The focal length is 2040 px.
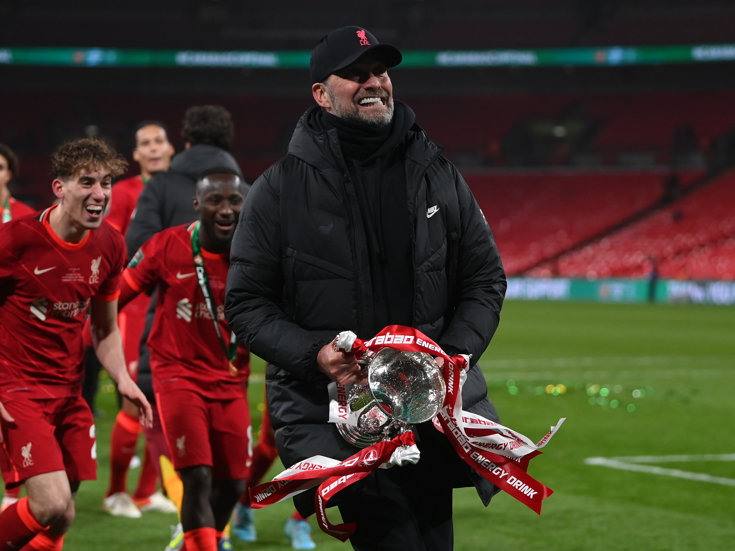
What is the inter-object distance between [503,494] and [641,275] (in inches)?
2210

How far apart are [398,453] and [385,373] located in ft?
0.71

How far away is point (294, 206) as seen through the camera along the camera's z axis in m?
5.80

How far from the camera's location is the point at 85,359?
41.4 ft

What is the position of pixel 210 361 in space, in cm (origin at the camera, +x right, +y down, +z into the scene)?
(-73, 40, 946)

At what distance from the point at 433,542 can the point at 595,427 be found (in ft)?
41.7

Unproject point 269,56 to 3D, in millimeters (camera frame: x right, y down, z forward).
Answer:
(-3677, -8201, 76317)

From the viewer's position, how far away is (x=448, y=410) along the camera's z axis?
18.1 feet

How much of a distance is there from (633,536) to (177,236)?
3.16 m

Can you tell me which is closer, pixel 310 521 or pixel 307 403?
pixel 307 403

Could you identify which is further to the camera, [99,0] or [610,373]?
[99,0]

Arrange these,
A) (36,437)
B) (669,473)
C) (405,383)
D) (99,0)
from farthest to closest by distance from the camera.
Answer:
1. (99,0)
2. (669,473)
3. (36,437)
4. (405,383)

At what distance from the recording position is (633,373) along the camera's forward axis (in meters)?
26.7

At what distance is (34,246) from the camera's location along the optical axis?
8.35 m

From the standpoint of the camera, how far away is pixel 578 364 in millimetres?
28684

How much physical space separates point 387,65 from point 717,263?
201ft

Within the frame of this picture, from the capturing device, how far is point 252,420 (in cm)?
1878

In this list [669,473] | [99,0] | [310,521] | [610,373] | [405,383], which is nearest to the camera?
[405,383]

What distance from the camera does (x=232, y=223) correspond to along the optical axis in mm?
9446

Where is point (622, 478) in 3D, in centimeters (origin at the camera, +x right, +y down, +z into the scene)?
(178, 142, 1422)

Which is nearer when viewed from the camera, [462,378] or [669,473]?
[462,378]

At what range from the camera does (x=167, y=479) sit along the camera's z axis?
1027cm

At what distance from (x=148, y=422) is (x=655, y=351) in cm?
2396
